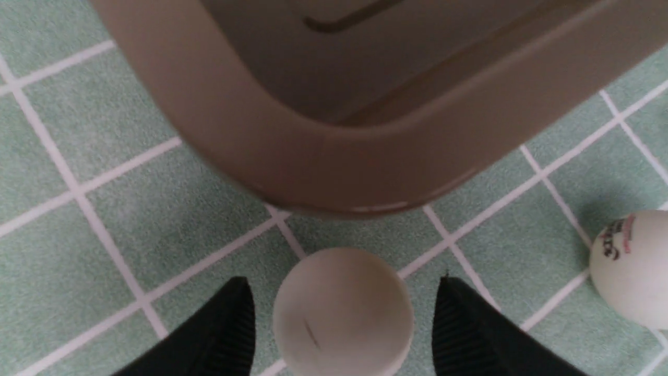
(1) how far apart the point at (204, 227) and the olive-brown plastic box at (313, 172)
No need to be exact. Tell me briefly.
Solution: It comes to 9 cm.
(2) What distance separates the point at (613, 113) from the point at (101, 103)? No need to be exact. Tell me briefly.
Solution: Just about 22 cm.
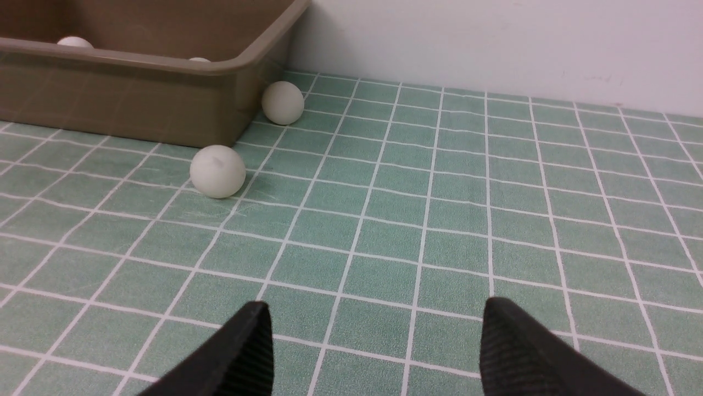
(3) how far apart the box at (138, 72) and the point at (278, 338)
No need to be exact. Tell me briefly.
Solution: It comes to 23 cm.
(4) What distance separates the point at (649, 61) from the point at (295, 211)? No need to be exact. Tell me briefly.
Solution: Just about 40 cm.
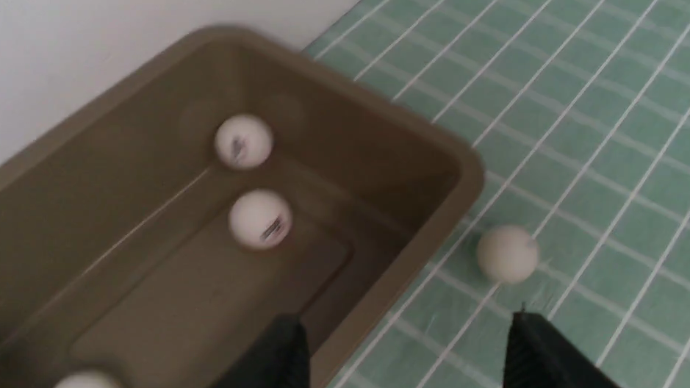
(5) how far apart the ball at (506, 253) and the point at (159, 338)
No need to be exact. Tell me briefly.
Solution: It comes to 23 cm.
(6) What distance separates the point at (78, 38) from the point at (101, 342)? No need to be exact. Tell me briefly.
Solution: Just about 19 cm.
